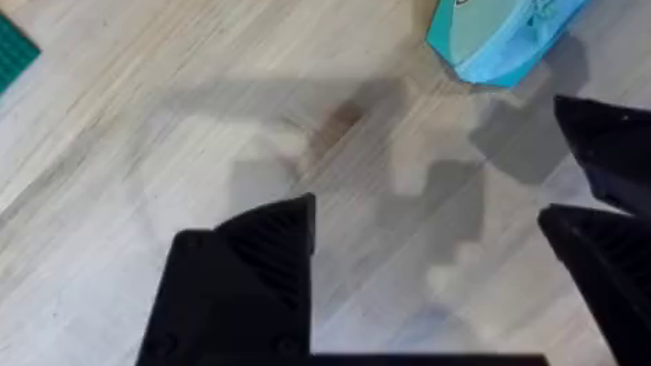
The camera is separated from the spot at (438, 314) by 39 cm.
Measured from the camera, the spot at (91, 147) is 37 cm away.
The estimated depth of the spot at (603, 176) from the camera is 23 cm.
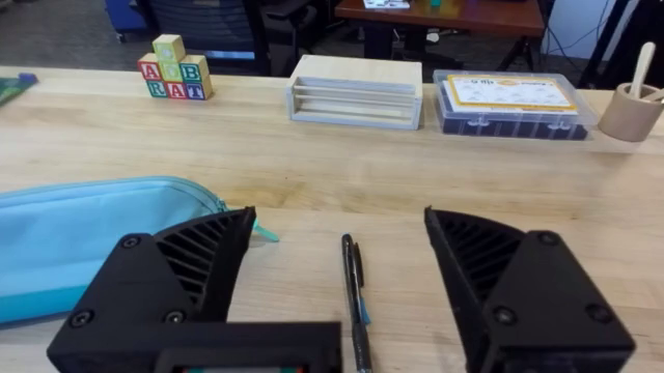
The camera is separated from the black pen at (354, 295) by 32 cm.
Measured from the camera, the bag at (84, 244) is 29 cm away.
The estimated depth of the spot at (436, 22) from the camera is 127 cm.
